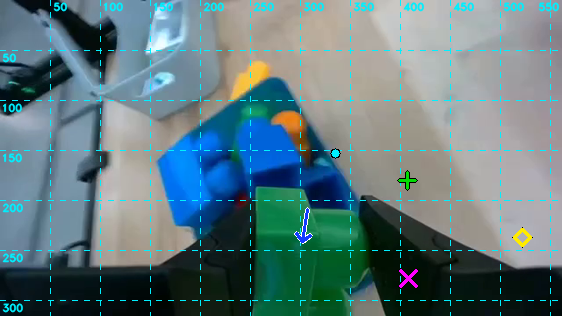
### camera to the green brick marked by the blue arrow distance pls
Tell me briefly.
Its depth is about 8 centimeters.

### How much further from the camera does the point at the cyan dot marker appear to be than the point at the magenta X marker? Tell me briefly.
The gap is 21 centimeters.

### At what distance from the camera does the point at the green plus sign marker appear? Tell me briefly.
Close to 24 centimeters.

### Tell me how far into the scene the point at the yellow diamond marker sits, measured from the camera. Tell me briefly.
Estimated at 20 centimeters.

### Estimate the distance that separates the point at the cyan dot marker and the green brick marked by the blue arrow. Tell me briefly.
Roughly 20 centimeters in a straight line.

